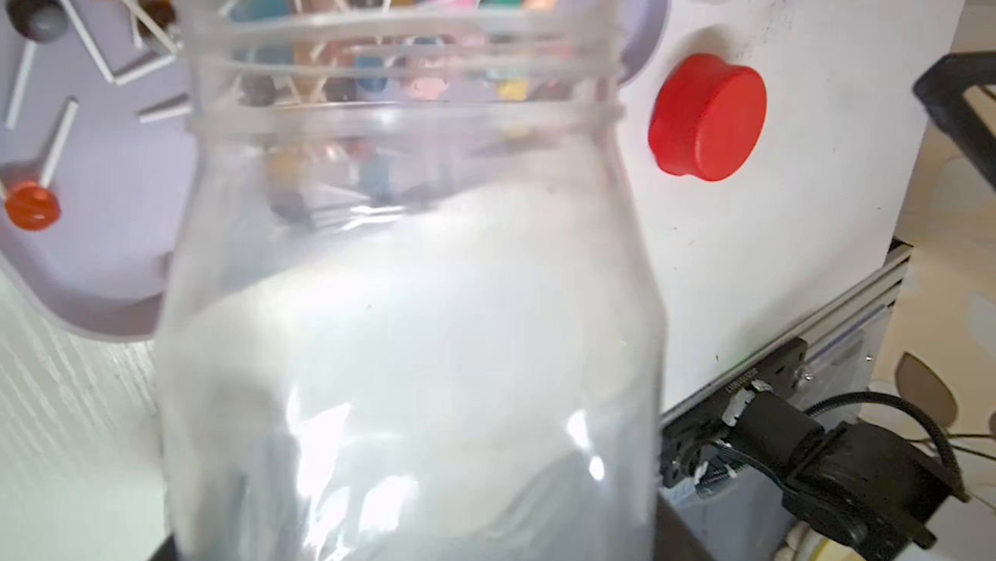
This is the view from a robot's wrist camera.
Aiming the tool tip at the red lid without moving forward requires 6 in right and 0 in up.
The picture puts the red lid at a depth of 11 in.
